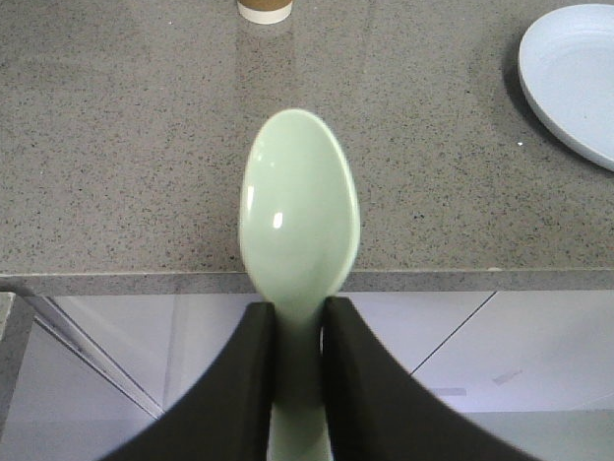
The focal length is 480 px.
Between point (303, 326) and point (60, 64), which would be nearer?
point (303, 326)

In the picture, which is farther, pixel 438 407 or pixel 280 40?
pixel 280 40

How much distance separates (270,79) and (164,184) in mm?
153

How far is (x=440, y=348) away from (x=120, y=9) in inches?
21.07

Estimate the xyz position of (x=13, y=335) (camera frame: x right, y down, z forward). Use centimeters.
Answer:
(-21.2, 7.6, 35.2)

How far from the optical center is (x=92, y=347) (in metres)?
0.550

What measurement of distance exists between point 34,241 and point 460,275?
329 mm

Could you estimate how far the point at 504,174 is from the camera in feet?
1.400

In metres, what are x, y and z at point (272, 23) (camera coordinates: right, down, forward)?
(-0.037, -0.221, 0.509)

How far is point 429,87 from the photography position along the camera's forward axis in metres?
0.475

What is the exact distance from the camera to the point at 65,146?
1.363ft

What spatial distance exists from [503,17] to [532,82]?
12.3cm

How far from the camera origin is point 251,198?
5.15 inches

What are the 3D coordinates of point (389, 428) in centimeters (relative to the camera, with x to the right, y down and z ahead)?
(1.1, 2.7, 6.9)

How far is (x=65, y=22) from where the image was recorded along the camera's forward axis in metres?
0.495

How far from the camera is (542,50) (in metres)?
0.486

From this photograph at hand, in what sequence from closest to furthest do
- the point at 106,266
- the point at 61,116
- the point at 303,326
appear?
the point at 303,326
the point at 106,266
the point at 61,116

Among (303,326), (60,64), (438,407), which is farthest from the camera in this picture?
(60,64)

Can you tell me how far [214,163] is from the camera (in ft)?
1.362

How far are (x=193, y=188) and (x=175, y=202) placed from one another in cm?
1.9

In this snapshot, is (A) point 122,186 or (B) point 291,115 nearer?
(B) point 291,115

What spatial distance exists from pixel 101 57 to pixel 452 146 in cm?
34.8

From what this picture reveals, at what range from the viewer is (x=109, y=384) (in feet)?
2.201
